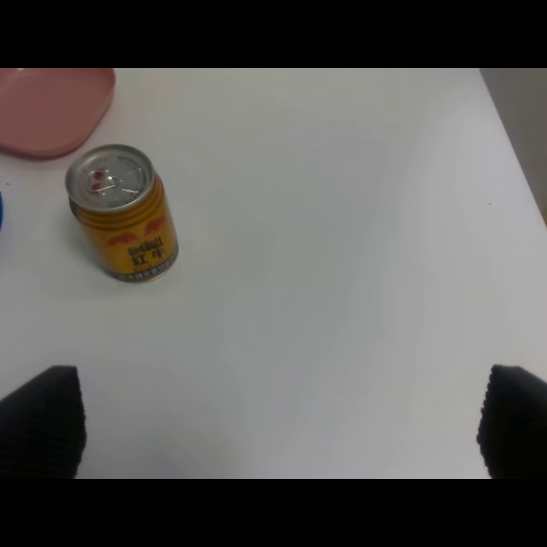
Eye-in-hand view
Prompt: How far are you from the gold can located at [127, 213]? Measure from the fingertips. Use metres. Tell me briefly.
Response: The fingertips are 0.263 metres from the gold can located at [127, 213].

